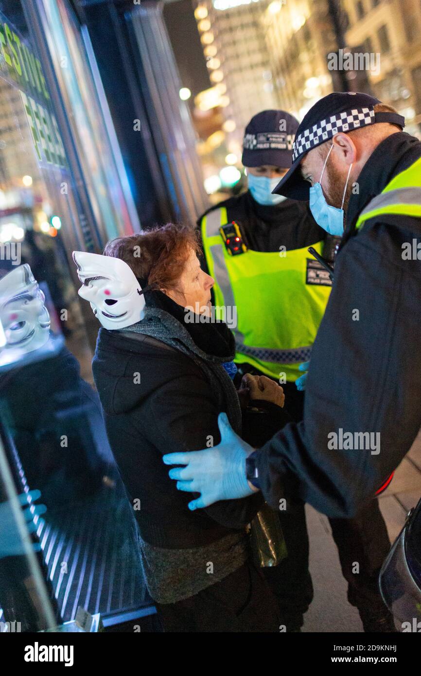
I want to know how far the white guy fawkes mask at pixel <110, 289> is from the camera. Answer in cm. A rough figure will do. ~170 cm.
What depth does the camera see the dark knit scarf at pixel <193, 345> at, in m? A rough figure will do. ~1.78 m.
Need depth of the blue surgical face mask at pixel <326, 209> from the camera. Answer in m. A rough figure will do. ~1.81 m.
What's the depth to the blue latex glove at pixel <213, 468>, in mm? ~1660 mm.
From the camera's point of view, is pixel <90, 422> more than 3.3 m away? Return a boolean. False
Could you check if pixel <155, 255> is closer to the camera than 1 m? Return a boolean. False
